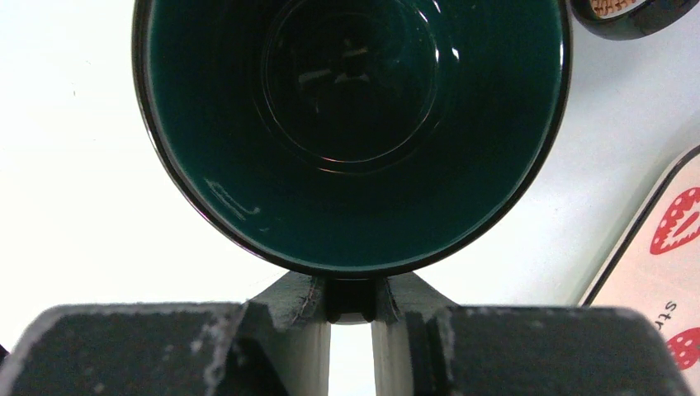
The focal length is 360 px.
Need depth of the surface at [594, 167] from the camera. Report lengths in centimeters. approx. 24.3 centimeters
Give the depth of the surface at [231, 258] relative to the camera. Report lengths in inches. approx. 8.4 inches
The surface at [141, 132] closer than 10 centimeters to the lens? no
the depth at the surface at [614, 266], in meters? approx. 0.264 meters
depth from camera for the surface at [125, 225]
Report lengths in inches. approx. 7.7 inches
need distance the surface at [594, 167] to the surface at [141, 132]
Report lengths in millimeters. approx. 284 millimeters
